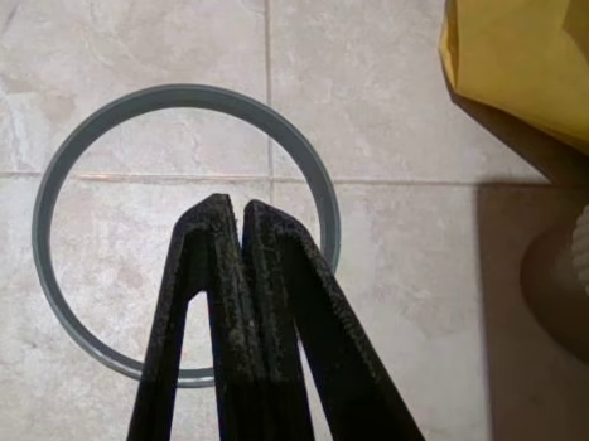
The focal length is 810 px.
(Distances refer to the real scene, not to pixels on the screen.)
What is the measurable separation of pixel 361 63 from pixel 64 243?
11.90 inches

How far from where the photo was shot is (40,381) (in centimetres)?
61.9

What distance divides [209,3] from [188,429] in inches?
14.56

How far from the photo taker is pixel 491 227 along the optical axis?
71.5cm

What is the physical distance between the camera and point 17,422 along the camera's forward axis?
607 mm

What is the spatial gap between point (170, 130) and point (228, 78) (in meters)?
0.069

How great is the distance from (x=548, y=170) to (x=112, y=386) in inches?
16.28

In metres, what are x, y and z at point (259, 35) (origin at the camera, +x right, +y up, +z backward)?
(-0.034, 0.162, -0.723)

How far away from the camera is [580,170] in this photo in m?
0.741

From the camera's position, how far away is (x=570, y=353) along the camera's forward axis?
703mm

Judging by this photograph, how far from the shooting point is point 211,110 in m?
0.700

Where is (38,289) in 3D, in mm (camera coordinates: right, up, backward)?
(-210, -56, -637)

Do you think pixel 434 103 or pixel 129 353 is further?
pixel 434 103

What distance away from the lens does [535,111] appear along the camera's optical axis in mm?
676

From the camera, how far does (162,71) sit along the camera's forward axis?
2.299 feet

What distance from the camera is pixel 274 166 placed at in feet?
2.285

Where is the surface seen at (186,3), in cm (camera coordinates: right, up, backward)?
(-9.9, 19.3, -72.0)

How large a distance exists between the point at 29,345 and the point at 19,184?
5.36 inches

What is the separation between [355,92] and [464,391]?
0.881ft
